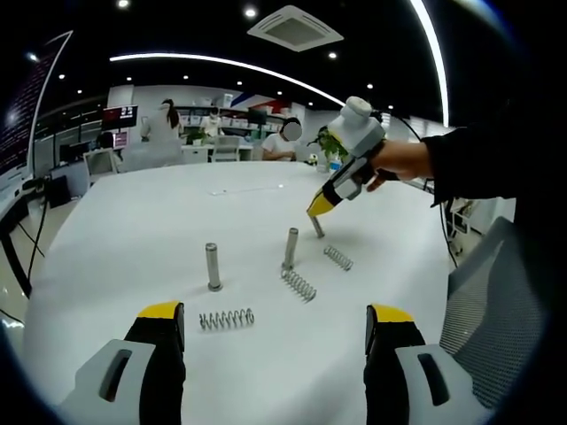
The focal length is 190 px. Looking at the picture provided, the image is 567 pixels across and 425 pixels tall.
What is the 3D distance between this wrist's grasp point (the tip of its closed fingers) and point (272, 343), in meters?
0.062

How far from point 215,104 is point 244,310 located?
19.662 feet

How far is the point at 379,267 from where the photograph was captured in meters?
0.270

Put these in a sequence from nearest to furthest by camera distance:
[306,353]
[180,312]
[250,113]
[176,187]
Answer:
[180,312], [306,353], [176,187], [250,113]

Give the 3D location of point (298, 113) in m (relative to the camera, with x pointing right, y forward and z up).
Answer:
(0.711, 6.241, 4.021)

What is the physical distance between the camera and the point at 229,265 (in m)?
0.242

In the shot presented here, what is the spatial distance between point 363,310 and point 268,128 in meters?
6.137

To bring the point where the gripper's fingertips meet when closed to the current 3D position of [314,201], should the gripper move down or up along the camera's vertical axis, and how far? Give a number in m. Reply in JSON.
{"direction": "up", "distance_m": 0.089}

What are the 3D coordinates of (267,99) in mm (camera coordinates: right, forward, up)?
(-413, 5430, 4111)

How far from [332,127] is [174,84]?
595.3 centimetres

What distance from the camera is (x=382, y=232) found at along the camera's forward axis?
0.401 meters

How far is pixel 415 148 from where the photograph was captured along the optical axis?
0.205 metres

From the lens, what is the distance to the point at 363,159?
9.31 inches

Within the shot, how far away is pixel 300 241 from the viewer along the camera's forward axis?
0.324 m

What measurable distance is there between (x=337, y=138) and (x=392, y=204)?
579 mm

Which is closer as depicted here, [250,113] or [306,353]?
[306,353]

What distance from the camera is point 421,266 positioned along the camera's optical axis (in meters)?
0.274

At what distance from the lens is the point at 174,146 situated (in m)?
1.100

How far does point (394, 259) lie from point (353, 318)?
0.178 meters

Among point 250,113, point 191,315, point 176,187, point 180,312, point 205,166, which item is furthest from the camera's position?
point 250,113

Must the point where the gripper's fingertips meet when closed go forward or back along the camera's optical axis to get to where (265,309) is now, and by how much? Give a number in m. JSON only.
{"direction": "forward", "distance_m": 0.067}

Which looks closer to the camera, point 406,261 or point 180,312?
point 180,312

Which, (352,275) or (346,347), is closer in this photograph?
(346,347)

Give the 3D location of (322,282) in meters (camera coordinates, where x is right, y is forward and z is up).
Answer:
(0.055, 0.230, -0.081)

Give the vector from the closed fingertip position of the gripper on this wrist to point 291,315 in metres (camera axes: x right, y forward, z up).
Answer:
(0.009, 0.062, -0.041)

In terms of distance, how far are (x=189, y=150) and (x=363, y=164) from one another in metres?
2.832

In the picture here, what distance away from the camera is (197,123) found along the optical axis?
4.432 metres
